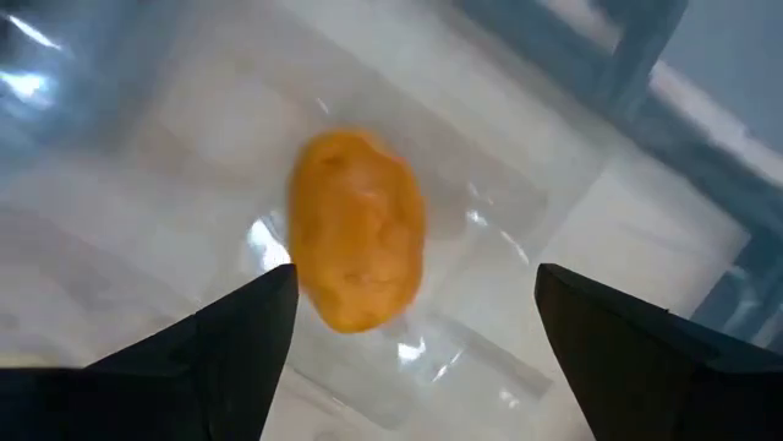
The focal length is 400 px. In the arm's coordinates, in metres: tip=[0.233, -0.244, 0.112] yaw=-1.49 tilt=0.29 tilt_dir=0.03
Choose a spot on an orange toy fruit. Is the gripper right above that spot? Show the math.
Orange toy fruit: pixel (357, 222)
Spot straight below the gripper: (412, 250)
Error right in the picture ≈ -0.023 m
Error up in the picture ≈ 0.013 m
Picture right, in the arm's axes = (cos(yaw), sin(yaw)) = (cos(-1.49), sin(-1.49)) = (0.081, -0.997)
Picture up, in the arm's axes = (-sin(yaw), cos(yaw)) = (0.997, 0.081)
Move = error right × picture right + error up × picture up = -0.023 × (0.081, -0.997) + 0.013 × (0.997, 0.081) = (0.011, 0.024) m
New position = tip + move = (0.233, -0.244) + (0.011, 0.024) = (0.244, -0.220) m
Distance to move = √(0.011² + 0.024²) = 0.026 m
Lined up (within 0.02 m)? 0.026 ≥ 0.02, so no
